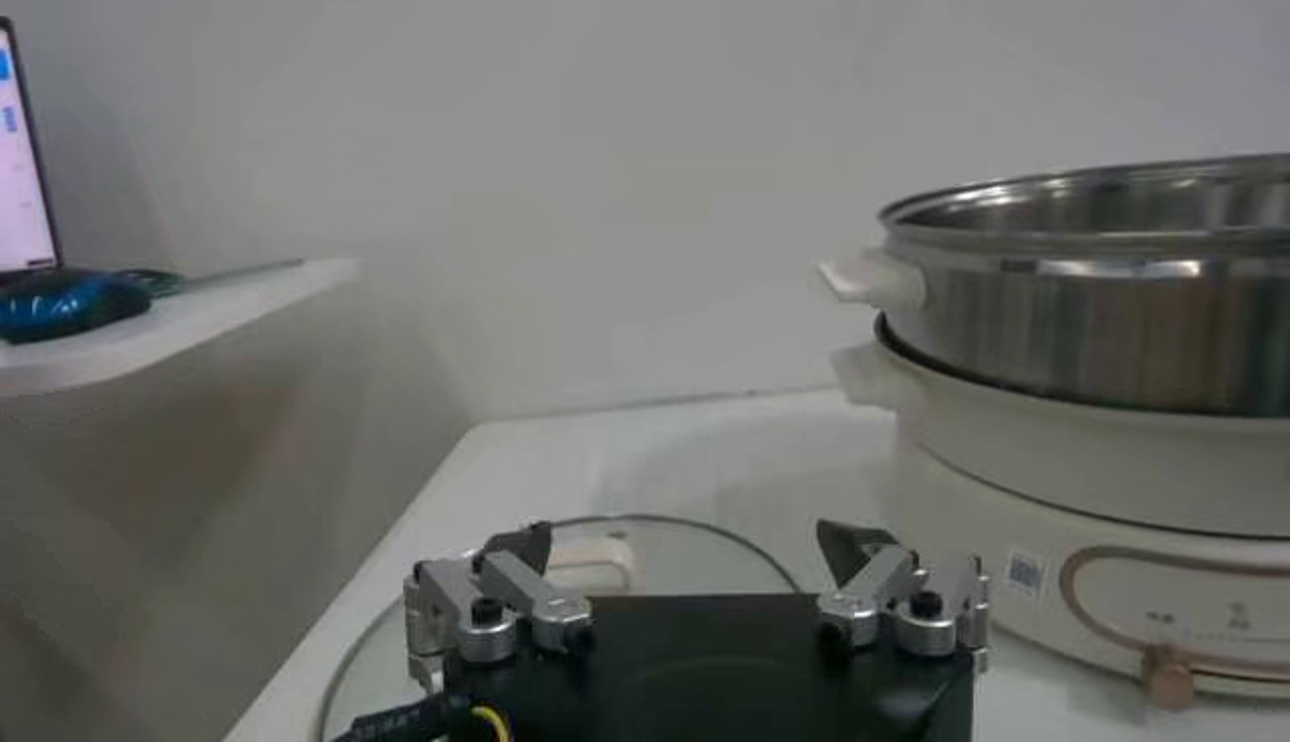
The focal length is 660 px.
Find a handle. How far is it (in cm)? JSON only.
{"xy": [871, 279], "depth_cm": 35.0}
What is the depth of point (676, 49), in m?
0.625
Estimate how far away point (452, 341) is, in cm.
73.5
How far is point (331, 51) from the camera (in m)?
0.643
